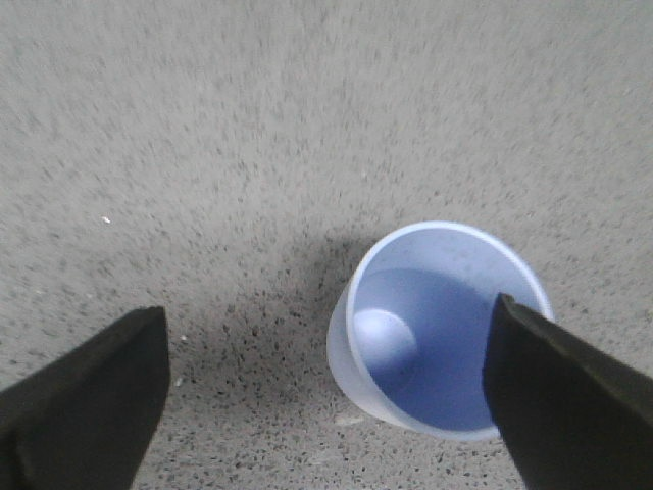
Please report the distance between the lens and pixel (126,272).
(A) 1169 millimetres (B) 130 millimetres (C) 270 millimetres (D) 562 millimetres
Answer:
C
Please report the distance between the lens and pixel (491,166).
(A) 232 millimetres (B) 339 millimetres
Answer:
B
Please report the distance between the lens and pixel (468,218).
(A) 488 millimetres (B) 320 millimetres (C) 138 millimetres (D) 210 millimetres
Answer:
B
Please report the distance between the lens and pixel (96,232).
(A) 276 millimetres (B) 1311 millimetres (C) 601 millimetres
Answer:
A
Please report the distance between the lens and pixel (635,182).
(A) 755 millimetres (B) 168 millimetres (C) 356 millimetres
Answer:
C
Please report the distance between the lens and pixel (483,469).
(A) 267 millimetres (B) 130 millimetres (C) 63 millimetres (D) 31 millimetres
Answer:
A
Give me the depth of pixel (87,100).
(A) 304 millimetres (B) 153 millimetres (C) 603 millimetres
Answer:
A
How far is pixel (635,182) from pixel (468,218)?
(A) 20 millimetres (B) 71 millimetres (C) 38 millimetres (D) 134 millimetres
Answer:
D
